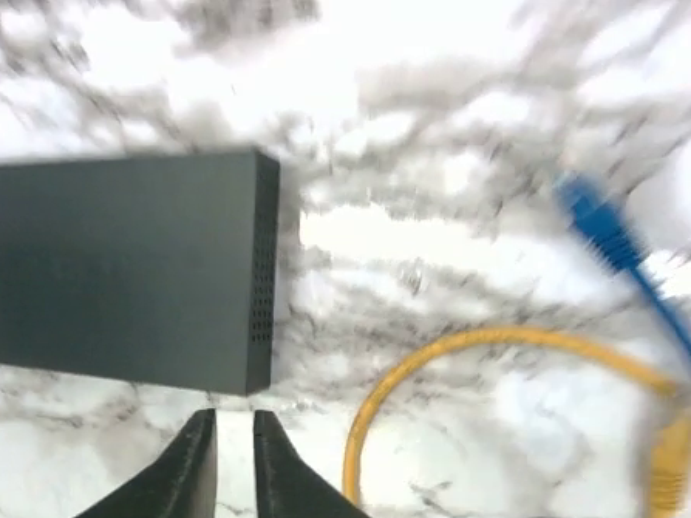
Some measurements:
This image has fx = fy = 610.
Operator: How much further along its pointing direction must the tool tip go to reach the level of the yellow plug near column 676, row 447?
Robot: roughly 0.7 in
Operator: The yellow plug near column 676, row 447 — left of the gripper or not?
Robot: no
